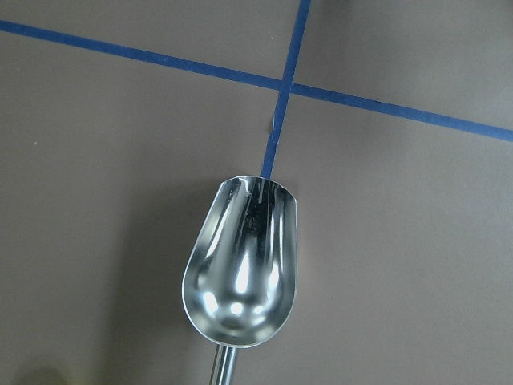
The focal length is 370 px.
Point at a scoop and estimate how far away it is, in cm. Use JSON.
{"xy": [241, 270], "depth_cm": 32.8}
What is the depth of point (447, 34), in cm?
35.1
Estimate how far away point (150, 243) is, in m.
0.359
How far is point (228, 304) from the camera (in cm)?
32.5
